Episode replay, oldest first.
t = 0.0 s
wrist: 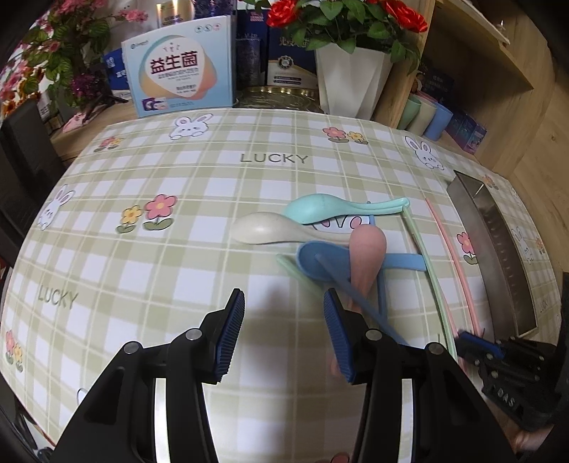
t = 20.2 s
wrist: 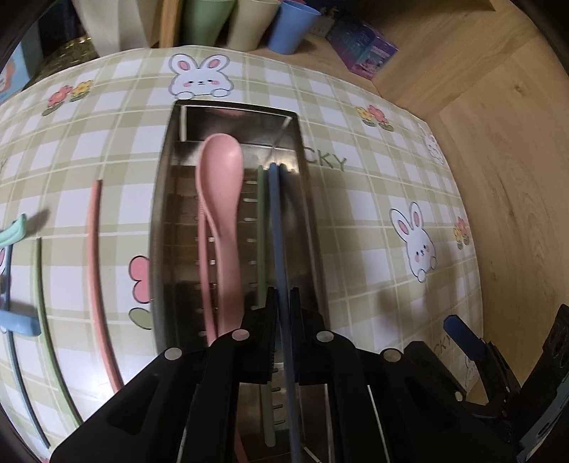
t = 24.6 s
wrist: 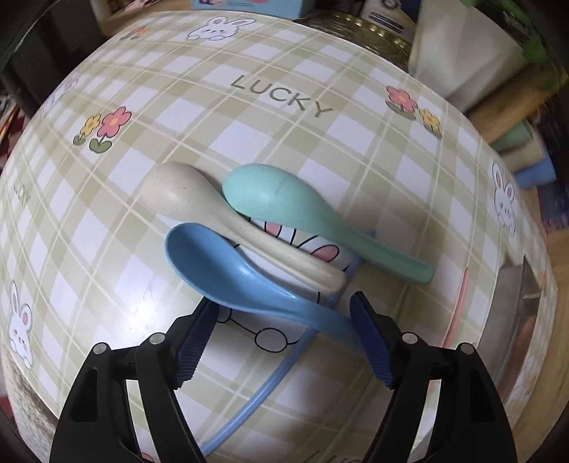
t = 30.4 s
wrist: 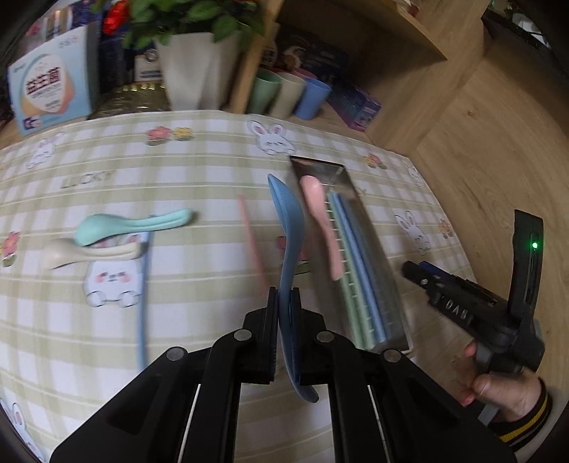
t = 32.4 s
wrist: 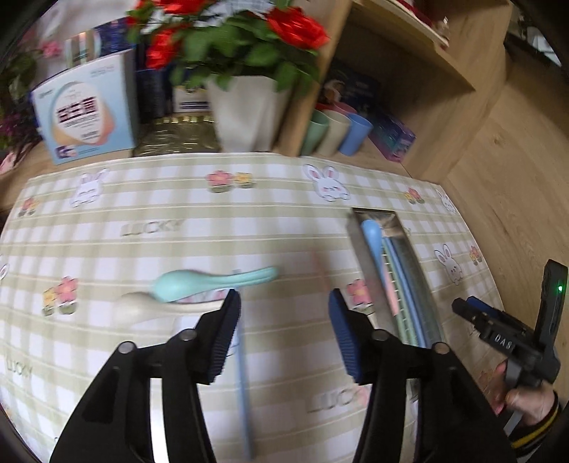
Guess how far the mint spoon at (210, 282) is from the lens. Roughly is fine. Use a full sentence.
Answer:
From the viewpoint of this photo, the mint spoon at (210, 282) is 0.23 m away.
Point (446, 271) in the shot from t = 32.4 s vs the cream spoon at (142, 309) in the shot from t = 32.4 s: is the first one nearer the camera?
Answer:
No.
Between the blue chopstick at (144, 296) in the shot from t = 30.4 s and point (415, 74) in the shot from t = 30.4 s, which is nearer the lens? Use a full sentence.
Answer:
Between point (415, 74) in the shot from t = 30.4 s and the blue chopstick at (144, 296) in the shot from t = 30.4 s, the one more in the foreground is the blue chopstick at (144, 296) in the shot from t = 30.4 s.
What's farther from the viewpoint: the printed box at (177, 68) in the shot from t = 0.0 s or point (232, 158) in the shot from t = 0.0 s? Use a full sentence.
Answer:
Of the printed box at (177, 68) in the shot from t = 0.0 s and point (232, 158) in the shot from t = 0.0 s, the camera is farther from the printed box at (177, 68) in the shot from t = 0.0 s.
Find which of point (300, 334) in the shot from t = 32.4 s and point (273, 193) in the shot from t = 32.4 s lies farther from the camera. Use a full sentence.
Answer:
Between point (300, 334) in the shot from t = 32.4 s and point (273, 193) in the shot from t = 32.4 s, the one lying at greater depth is point (273, 193) in the shot from t = 32.4 s.
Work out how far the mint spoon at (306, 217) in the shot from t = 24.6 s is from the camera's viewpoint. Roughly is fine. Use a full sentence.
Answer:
Seen from the camera, the mint spoon at (306, 217) in the shot from t = 24.6 s lies at a depth of 0.12 m.
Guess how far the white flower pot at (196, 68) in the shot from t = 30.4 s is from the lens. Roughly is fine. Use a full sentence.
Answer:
From where the picture was taken, the white flower pot at (196, 68) in the shot from t = 30.4 s is about 0.27 m away.
